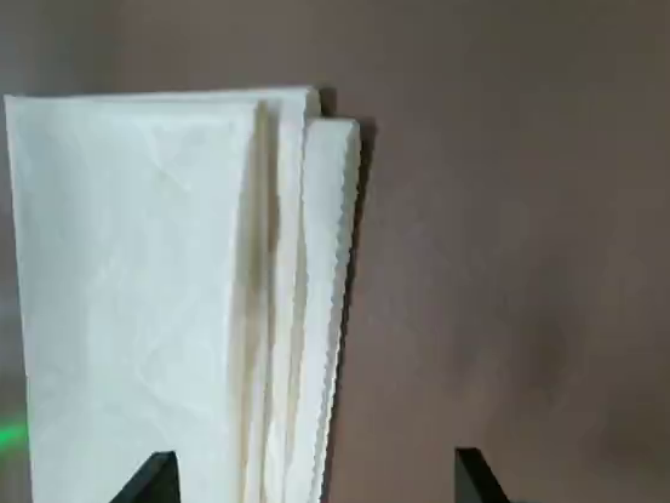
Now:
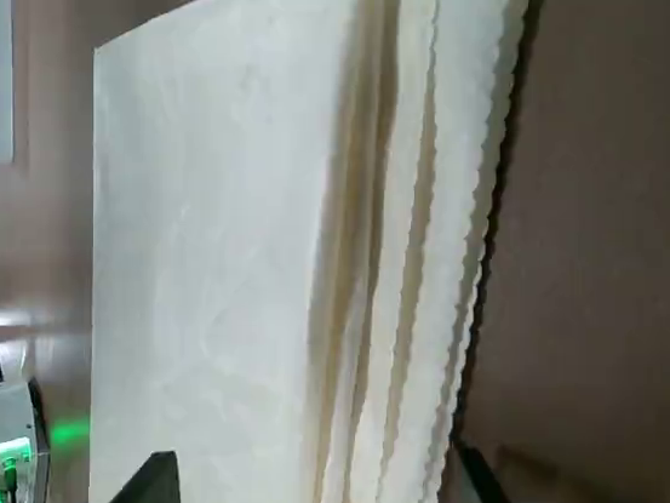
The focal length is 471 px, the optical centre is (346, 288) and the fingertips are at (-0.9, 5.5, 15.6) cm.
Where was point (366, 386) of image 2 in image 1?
[271, 411]
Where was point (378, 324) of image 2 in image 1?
[276, 370]
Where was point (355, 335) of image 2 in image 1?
[261, 376]
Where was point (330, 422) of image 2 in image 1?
[247, 437]
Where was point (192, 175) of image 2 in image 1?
[119, 233]
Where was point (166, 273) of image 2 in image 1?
[98, 308]
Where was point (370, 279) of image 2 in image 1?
[269, 339]
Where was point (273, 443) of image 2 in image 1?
[205, 451]
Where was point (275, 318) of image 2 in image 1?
[200, 359]
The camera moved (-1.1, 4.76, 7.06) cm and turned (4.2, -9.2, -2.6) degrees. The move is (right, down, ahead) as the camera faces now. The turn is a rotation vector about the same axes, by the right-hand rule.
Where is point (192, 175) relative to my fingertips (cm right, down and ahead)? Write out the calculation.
In image 1: (119, 233)
Lens distortion: small
Corrected for the turn = (119, 233) rotated by (-4.2, 9.2, 2.6) degrees = (209, 262)
Disparity in y = 262 − 175 = 87 px
Pixels from centre = 262 − 288 = -26 px
Depth = (focal length × move down − pixels from centre × move ahead) / disparity = (471 × 4.76 − (-26) × 7.06) / 87 = (2241.96 − (-183.56)) / 87 = 2425.52 / 87 = 27.9 cm
Right of the camera = (x − centre x) × depth / focal length = (192 − 346) × 27.9 / 471 = -9.1 cm
Down from the camera = (y − centre y) × depth / focal length = (175 − 288) × 27.9 / 471 = -6.7 cm
Offset = (right, down, depth) − fingertips = (-9.1, -6.7, 27.9) − (-0.9, 5.5, 15.6) = (-8.2, -12.2, 12.3) cm
If I closed now, would that point be between the fingertips? no
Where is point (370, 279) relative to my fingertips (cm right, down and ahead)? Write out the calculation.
In image 1: (269, 339)
Lens distortion: small
Corrected for the turn = (269, 339) rotated by (-4.2, 9.2, 2.6) degrees = (342, 372)
Disparity in y = 372 − 279 = 93 px
Pixels from centre = 372 − 288 = 84 px
Depth = (focal length × move down − pixels from centre × move ahead) / disparity = (471 × 4.76 − 84 × 7.06) / 93 = (2241.96 − 593.04) / 93 = 1648.92 / 93 = 17.7 cm
Right of the camera = (x − centre x) × depth / focal length = (370 − 346) × 17.7 / 471 = 0.9 cm
Down from the camera = (y − centre y) × depth / focal length = (279 − 288) × 17.7 / 471 = -0.3 cm
Offset = (right, down, depth) − fingertips = (0.9, -0.3, 17.7) − (-0.9, 5.5, 15.6) = (1.8, -5.8, 2.1) cm
If I closed now, would that point be between the fingertips? no
